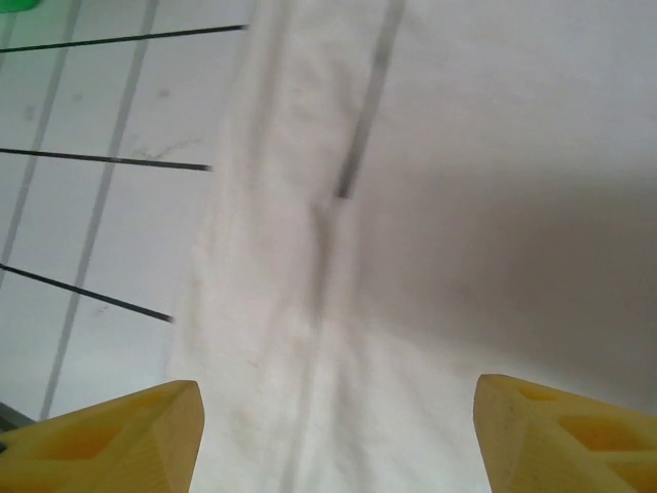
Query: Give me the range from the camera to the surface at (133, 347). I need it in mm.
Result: 263
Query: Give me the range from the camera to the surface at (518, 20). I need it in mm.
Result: 196
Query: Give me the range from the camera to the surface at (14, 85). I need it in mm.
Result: 377
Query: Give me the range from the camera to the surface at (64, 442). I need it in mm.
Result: 69
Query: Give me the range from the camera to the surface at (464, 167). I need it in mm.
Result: 195
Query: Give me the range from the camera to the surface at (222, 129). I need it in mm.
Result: 261
